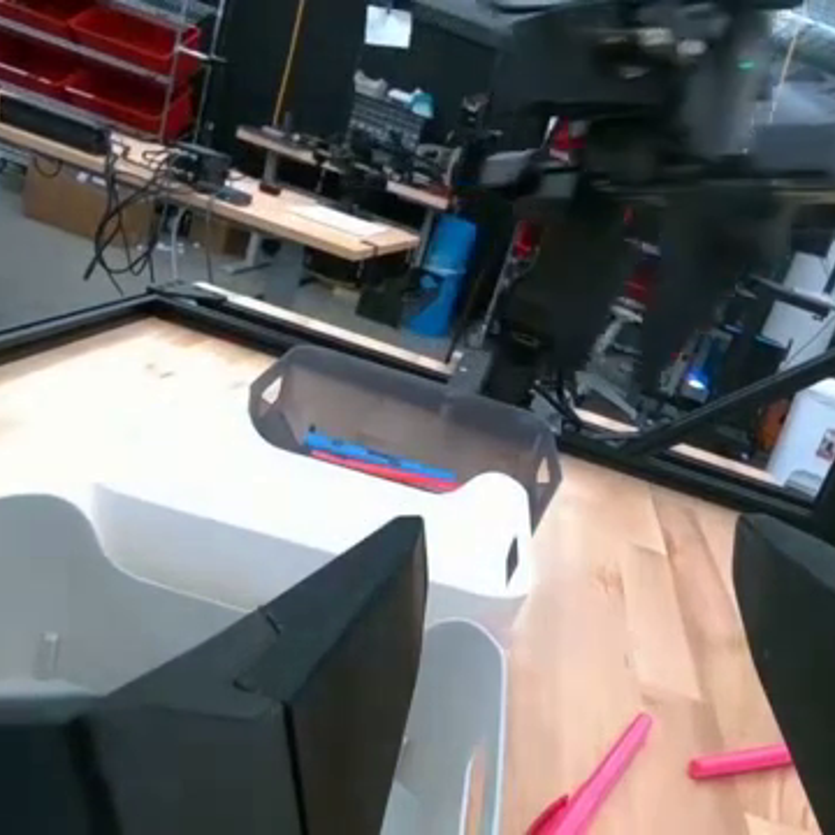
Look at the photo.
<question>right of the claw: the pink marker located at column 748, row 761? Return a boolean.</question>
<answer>True</answer>
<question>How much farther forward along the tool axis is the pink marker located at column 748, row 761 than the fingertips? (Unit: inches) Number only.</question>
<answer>8.3</answer>
